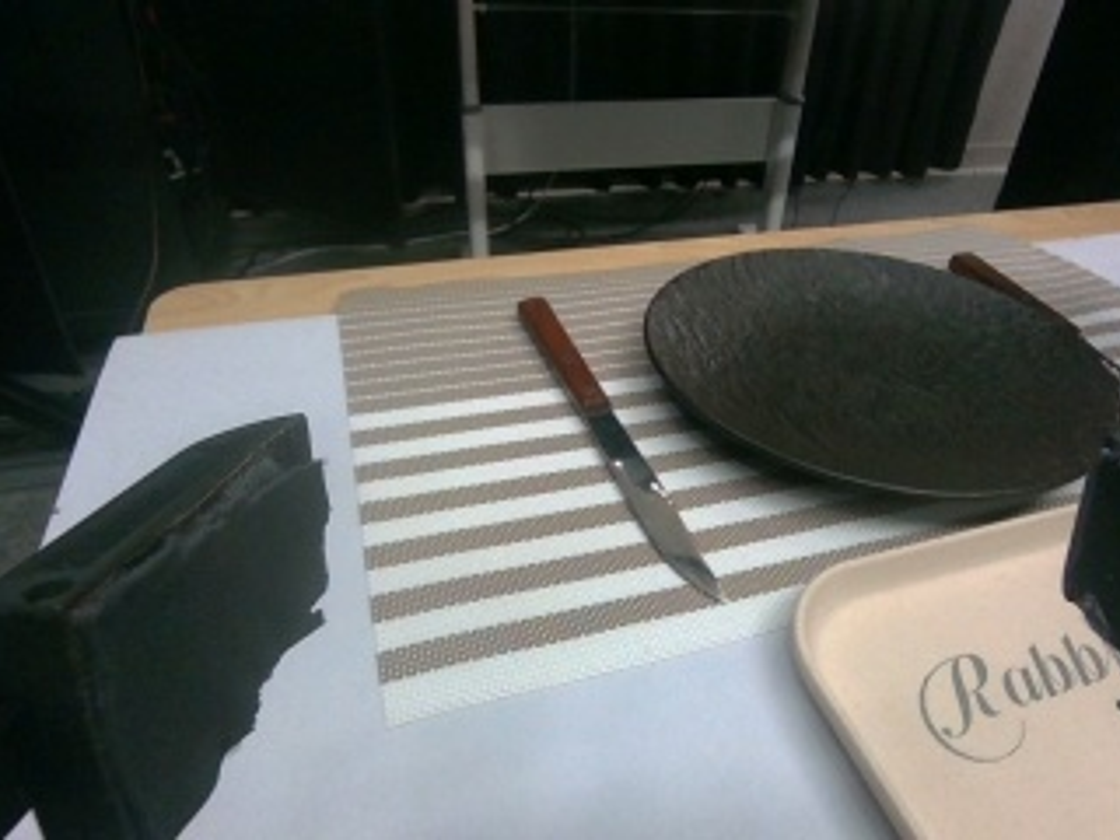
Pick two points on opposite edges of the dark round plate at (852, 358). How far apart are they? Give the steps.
Real size ≈ 20.0 cm
Opposite edges: (647, 326), (1117, 420)
Size in the image = sqrt((1117 - 647)^2 + (420 - 326)^2) = 479 px
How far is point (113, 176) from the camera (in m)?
1.197
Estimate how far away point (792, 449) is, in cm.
29.0
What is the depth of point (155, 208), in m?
1.260
